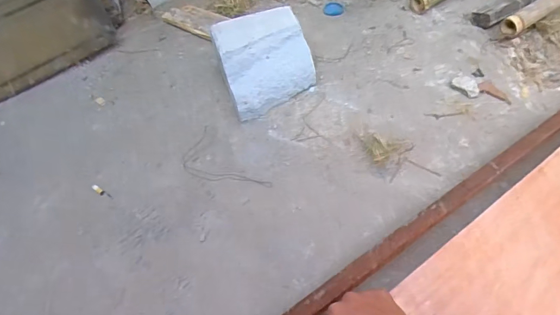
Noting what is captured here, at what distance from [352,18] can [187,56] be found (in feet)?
1.452

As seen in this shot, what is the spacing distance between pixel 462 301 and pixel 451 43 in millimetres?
692

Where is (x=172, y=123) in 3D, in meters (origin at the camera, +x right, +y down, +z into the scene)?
(-0.231, -0.074, 0.898)

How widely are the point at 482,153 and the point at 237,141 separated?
0.487 metres

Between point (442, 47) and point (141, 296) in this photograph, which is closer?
point (141, 296)

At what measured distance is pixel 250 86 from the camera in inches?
34.10

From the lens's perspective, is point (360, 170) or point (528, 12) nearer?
point (360, 170)

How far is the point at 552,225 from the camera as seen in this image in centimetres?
60.0

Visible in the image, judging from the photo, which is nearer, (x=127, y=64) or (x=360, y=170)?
(x=360, y=170)

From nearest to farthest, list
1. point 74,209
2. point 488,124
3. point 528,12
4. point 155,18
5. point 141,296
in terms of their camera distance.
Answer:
point 141,296 < point 74,209 < point 488,124 < point 528,12 < point 155,18

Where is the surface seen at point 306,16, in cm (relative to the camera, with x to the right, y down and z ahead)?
(7.3, -38.7, 113.1)

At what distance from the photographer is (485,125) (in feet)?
2.751

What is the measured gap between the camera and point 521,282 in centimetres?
55.2

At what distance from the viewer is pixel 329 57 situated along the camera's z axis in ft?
3.300

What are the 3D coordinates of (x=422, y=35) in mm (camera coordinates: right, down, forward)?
(358, -308, 1035)

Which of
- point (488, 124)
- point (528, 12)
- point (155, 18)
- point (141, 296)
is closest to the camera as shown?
point (141, 296)

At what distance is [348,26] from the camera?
1.068 m

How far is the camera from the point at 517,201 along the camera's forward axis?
0.608m

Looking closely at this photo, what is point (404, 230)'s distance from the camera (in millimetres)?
643

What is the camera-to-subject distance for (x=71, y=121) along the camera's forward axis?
36.73 inches

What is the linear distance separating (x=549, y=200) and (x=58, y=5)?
1084 millimetres

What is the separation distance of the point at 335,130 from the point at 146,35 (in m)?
0.604

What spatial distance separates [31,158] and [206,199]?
398 millimetres
